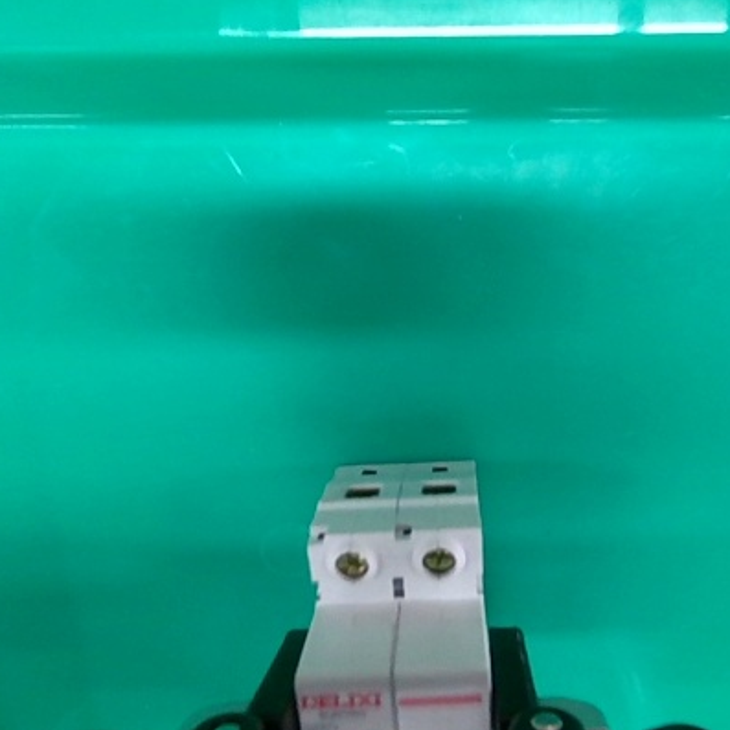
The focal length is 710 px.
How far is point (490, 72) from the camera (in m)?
0.148
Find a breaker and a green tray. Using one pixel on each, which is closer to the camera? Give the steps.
Breaker: at (392, 675), depth ≈ 13.3 cm
Green tray: at (664, 243), depth ≈ 16.9 cm
Compare the depths: 13.3 < 16.9
Closer to the camera: breaker
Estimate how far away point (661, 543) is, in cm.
19.4
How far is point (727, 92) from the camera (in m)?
0.155
